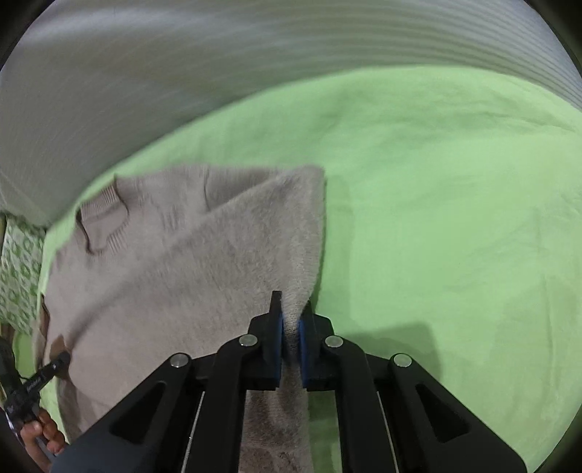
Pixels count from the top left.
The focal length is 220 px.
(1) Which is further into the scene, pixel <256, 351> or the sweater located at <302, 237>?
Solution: the sweater located at <302, 237>
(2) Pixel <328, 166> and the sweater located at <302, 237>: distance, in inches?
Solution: 2.0 in
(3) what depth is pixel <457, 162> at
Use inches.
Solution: 4.1 in
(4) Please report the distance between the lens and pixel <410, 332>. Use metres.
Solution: 0.093 m
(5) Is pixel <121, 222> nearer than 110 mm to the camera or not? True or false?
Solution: false
